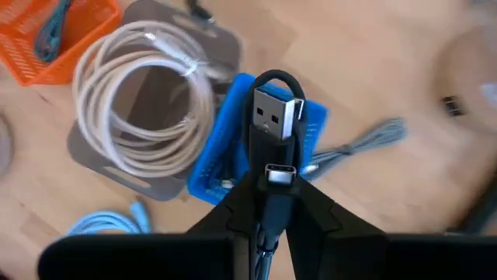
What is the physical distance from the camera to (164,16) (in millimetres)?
285

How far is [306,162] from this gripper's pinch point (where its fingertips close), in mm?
207

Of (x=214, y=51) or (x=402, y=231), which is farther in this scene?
(x=402, y=231)

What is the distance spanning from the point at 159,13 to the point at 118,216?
0.265 m

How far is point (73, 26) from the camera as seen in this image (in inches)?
13.73

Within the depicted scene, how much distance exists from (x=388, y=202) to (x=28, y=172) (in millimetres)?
505

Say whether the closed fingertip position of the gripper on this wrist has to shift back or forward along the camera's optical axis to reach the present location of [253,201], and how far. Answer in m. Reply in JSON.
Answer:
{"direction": "back", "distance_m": 0.033}

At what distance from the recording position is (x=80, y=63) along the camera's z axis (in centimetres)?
25.4

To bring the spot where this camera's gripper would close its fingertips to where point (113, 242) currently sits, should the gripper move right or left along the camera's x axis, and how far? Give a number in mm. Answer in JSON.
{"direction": "left", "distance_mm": 29}

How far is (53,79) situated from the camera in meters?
0.341

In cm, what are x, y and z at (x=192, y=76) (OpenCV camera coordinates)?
(-6.1, -6.9, 28.2)

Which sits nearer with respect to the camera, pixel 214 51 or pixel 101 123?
pixel 101 123

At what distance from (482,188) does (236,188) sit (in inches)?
15.76

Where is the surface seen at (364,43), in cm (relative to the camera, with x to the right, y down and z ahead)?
(16.0, -12.9, 34.4)

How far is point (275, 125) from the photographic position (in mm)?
103

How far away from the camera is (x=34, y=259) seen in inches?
14.02

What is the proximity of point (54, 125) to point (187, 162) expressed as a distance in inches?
8.45

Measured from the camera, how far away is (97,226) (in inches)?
13.43

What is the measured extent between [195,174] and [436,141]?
0.317 metres

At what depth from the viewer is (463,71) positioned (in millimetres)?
305

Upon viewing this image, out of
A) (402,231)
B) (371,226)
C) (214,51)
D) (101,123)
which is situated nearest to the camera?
(371,226)

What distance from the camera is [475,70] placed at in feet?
0.996

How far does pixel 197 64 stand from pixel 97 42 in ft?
0.335

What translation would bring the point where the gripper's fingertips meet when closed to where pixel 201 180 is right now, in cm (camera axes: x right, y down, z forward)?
(-6.4, 3.1, 18.8)

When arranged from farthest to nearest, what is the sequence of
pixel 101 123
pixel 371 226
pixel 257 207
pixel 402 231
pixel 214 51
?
pixel 402 231, pixel 214 51, pixel 101 123, pixel 257 207, pixel 371 226

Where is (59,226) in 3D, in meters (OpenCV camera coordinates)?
(-0.267, 0.125, 0.356)

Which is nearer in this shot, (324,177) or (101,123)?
(101,123)
